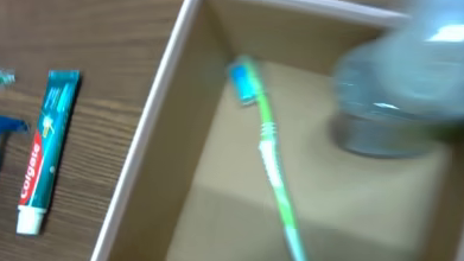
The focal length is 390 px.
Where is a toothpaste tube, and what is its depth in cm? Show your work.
Pixel: (63, 77)
Edge pixels: (26, 233), (65, 72)
Size in the image = √((65 - 26)² + (233 - 72)²) = 166 px
Actual size ≈ 14.4 cm
Depth = focal length × actual size / size in the image = 390 × 14.4 / 166 = 33.8 cm
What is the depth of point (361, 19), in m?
0.21
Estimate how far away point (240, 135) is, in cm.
31.3
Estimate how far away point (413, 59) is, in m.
0.17
